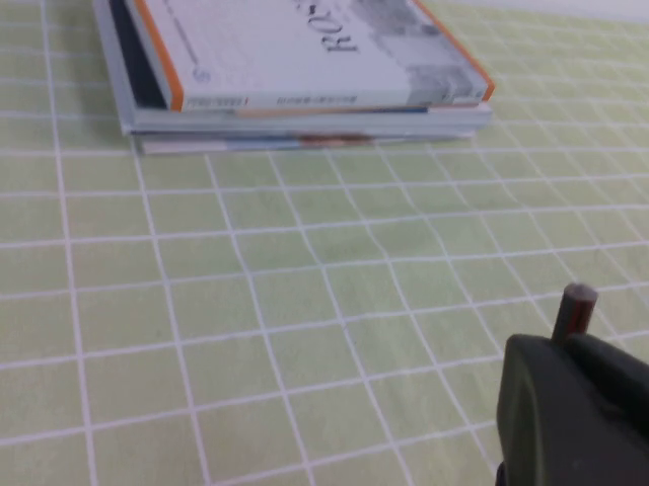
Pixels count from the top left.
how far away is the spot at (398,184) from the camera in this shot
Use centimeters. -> I'd say 47.0 centimeters.
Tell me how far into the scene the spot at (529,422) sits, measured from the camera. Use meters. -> I'd estimate 0.096 meters.
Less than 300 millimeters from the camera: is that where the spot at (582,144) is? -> no
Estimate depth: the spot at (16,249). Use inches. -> The depth is 13.5 inches.
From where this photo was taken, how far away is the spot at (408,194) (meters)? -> 0.464 meters or so.
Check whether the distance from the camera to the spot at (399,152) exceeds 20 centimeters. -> yes
